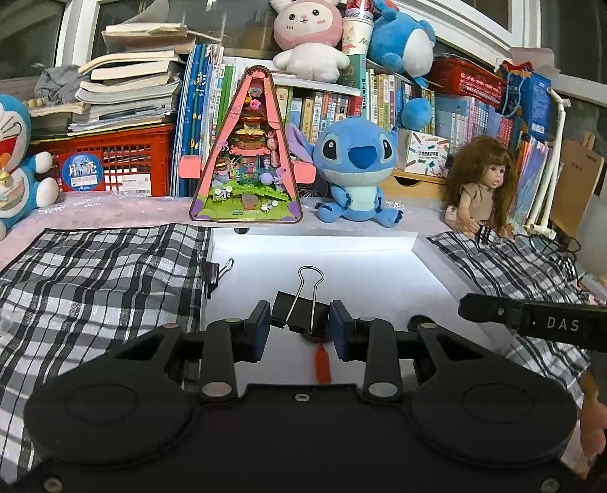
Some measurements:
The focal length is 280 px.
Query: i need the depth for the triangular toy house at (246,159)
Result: 42.4cm from the camera.
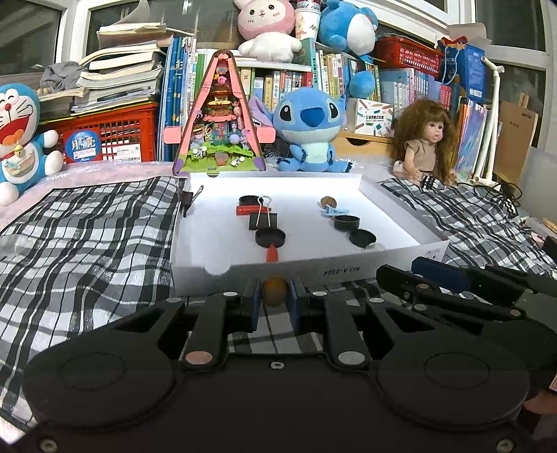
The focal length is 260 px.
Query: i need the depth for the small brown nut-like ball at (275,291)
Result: 14.0cm from the camera.
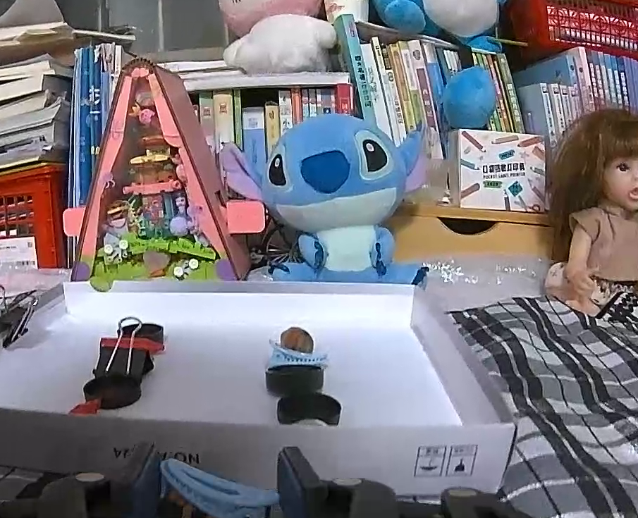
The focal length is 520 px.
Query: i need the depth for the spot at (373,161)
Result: 50.6cm from the camera.
